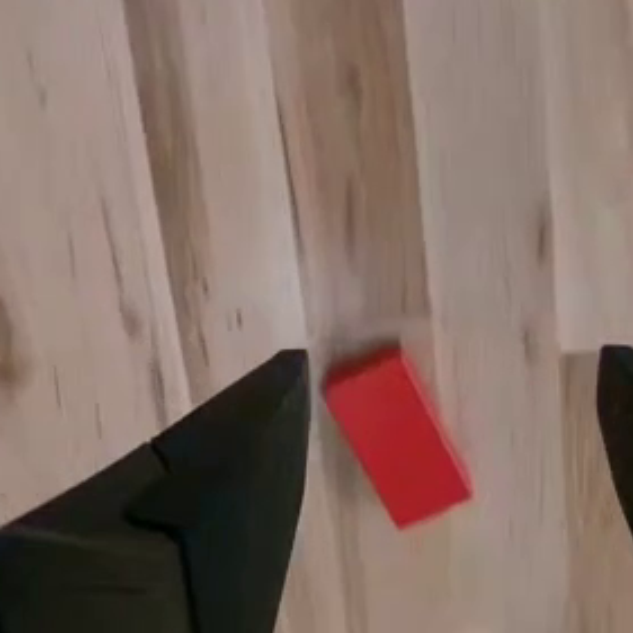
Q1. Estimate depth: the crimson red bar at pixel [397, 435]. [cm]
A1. Estimated at 24.9 cm.

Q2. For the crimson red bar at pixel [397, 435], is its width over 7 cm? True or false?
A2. false

